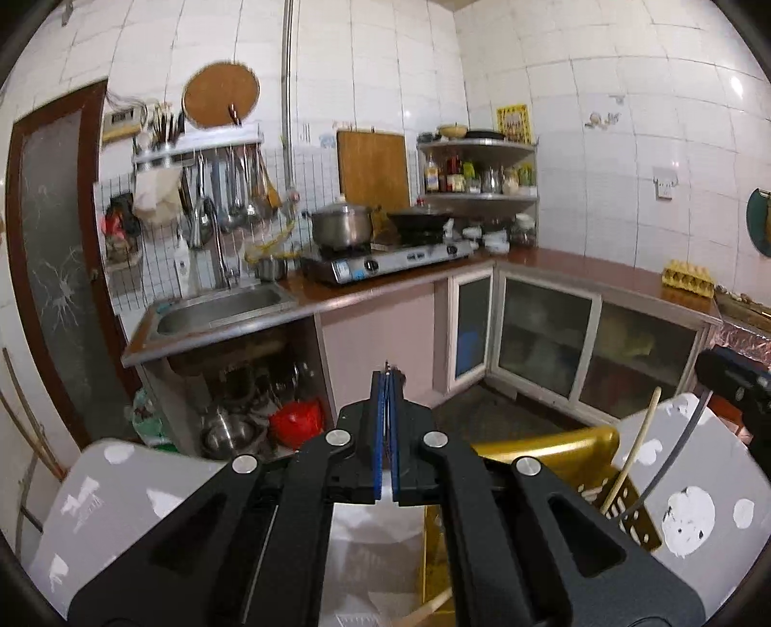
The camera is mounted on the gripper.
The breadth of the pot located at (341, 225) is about 229 millimeters.
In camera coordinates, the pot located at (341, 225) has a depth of 1078 millimeters.
